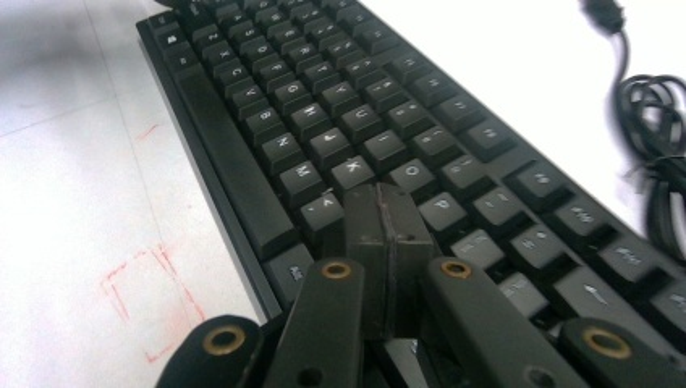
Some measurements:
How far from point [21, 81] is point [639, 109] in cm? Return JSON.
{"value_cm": 34.7}

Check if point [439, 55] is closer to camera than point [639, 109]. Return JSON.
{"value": false}

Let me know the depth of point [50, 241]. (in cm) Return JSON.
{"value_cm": 15.3}

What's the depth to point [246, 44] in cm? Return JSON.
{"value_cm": 19.4}

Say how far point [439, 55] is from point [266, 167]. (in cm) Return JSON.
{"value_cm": 13.3}

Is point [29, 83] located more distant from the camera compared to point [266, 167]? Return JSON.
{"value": true}

